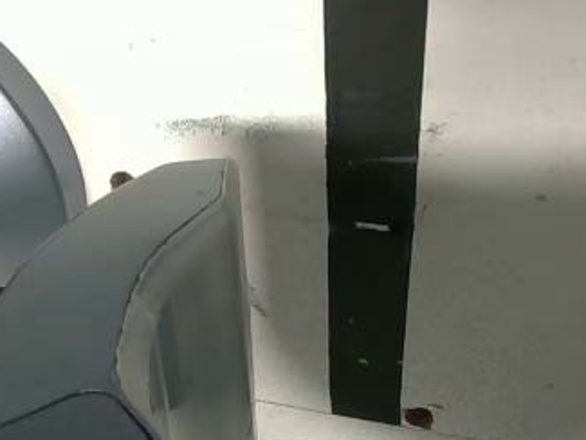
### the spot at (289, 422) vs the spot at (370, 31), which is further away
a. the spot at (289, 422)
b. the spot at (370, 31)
a

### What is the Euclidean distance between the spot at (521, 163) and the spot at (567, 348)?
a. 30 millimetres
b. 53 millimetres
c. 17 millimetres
b

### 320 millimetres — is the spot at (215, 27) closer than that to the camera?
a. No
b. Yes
b

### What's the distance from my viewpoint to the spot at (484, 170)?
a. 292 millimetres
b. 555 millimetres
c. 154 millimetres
c

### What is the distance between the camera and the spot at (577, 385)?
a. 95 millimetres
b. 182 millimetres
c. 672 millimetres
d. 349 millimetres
b

